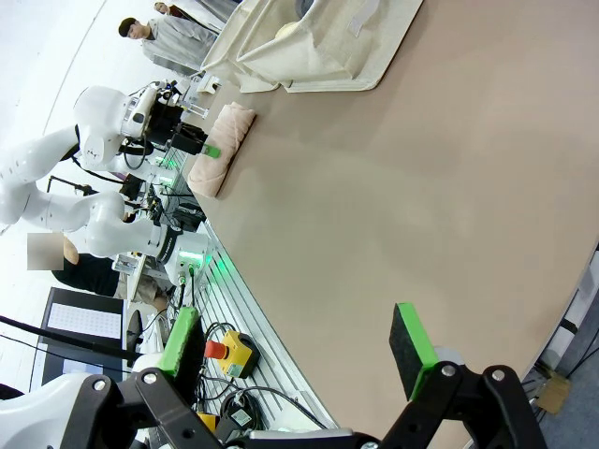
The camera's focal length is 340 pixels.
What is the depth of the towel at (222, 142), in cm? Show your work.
Physical size ≈ 21.6 cm
Edge pixels: (197, 194), (241, 106)
Size in pixels = √((241 − 197)² + (194 − 106)²) = 98 px
Depth = focal length × physical size ÷ size in pixels = 340 × 21.6 ÷ 98 = 74.9 cm
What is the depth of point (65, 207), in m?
0.832
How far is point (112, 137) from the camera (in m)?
0.604
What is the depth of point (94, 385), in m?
0.081
